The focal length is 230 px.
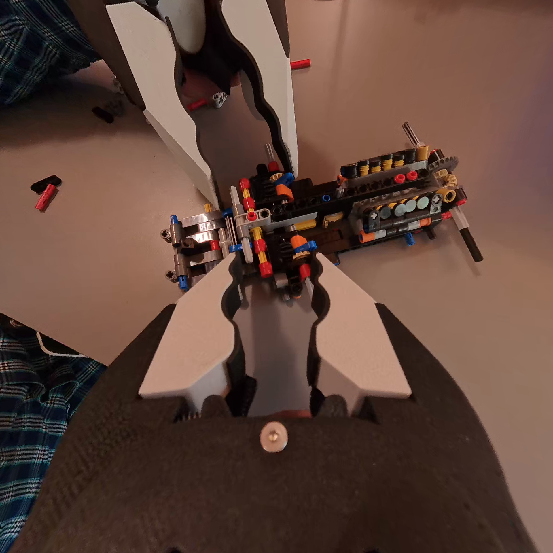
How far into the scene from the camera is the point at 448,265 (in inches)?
6.46

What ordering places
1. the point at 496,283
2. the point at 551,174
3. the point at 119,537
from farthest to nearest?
1. the point at 551,174
2. the point at 496,283
3. the point at 119,537

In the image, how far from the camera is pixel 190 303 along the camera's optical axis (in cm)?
9.1

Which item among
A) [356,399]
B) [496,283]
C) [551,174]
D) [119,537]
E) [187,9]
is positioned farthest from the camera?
[551,174]

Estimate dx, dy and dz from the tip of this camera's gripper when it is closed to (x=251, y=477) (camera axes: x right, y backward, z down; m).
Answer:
(-0.005, 0.109, 0.053)

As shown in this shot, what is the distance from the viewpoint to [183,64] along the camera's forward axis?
158 millimetres

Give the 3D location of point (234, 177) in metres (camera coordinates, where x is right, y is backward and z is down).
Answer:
(-0.036, -0.196, -0.084)

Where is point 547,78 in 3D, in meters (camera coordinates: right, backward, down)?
(0.239, -0.205, -0.175)

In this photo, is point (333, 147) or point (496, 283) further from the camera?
point (333, 147)

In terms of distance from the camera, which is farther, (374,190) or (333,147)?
(333,147)

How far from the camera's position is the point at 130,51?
0.374 feet

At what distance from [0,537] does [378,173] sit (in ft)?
1.086

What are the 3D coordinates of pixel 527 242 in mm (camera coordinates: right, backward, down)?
(178, -165, -24)

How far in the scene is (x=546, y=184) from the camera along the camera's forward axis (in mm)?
176

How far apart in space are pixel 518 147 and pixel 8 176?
0.438 metres

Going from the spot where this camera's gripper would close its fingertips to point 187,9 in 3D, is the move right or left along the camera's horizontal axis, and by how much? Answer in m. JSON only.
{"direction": "left", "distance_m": 0.051}

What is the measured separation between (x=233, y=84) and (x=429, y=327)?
0.231 metres

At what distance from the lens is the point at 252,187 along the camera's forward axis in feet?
0.526

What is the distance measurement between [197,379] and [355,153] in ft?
0.677

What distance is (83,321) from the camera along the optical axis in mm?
168

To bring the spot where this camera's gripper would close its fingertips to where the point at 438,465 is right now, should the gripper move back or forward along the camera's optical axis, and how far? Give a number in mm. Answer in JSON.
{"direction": "back", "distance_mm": 104}

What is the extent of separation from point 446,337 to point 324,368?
126 mm

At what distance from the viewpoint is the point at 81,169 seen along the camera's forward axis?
0.207 metres

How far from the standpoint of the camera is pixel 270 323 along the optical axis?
160 millimetres

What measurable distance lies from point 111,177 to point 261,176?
0.461 feet

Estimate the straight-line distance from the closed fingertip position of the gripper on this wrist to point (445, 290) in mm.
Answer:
118
